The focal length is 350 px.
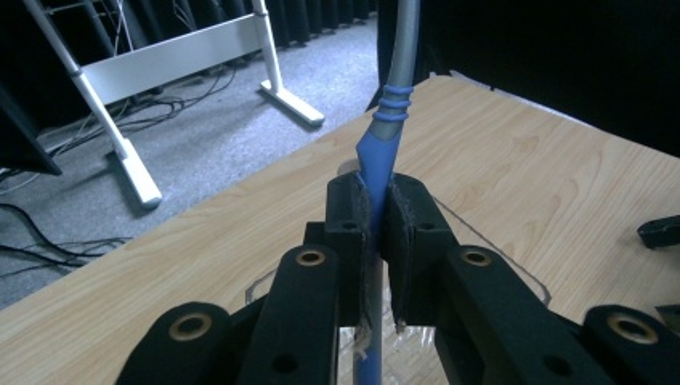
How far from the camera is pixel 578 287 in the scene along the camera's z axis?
269mm

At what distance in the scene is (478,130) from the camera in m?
0.426

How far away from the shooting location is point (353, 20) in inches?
97.07

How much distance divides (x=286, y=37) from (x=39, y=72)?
128.2 centimetres

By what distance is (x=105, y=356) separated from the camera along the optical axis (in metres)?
0.258

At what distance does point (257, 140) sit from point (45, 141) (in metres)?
1.054

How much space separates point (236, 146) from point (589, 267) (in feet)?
4.584

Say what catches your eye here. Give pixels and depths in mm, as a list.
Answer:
- grey metal stem (404,55): 92 mm

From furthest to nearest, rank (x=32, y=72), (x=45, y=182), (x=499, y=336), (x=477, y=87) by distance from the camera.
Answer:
(x=32, y=72) > (x=45, y=182) > (x=477, y=87) > (x=499, y=336)

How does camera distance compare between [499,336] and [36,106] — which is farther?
[36,106]

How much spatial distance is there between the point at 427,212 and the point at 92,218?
1.490 meters

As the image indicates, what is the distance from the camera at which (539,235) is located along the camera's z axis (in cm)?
30.8

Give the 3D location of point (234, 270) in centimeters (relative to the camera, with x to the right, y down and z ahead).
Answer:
(-9.2, 6.8, 30.5)

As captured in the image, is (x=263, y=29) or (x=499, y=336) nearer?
(x=499, y=336)

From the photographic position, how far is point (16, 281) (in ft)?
3.559

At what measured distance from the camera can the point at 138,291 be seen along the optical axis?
0.973 feet

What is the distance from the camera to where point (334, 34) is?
92.97 inches

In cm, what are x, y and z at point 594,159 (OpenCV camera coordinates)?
(27.4, -3.6, 37.3)
